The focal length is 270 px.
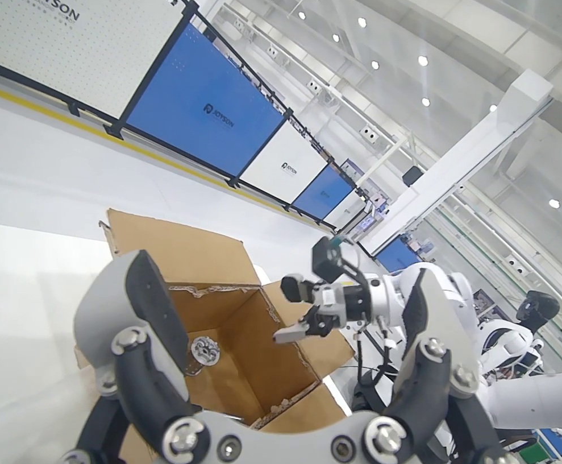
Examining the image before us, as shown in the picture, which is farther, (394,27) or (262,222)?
(394,27)

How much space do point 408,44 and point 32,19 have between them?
5.643m

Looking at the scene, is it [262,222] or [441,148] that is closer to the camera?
[262,222]

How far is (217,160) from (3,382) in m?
2.981

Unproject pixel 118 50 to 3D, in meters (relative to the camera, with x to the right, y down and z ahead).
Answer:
(-1.124, -1.249, 1.918)

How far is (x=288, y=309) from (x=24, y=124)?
2.026 metres

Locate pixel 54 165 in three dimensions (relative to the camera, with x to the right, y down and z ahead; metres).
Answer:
(-1.295, -0.383, 1.544)

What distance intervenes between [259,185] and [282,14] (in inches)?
192.33

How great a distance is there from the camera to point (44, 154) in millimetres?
1540

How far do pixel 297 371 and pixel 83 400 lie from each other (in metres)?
0.350

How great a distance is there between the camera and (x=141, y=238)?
41.7 cm

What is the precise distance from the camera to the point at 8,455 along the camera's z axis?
250mm

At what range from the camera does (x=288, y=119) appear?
3.276 m

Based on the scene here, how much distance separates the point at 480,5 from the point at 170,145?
5.131 meters

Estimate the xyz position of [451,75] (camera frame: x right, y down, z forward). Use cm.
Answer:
(302.9, -280.2, 485.8)

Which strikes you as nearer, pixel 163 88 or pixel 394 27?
pixel 163 88

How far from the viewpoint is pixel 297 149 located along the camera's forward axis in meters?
3.745

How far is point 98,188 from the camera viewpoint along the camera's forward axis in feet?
5.493

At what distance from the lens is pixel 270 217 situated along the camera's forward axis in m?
3.760

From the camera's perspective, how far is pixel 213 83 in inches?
97.25

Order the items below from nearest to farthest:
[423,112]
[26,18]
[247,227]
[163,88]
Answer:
[26,18], [163,88], [247,227], [423,112]

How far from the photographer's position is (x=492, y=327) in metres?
1.568

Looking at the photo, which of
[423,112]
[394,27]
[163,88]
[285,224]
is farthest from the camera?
[423,112]
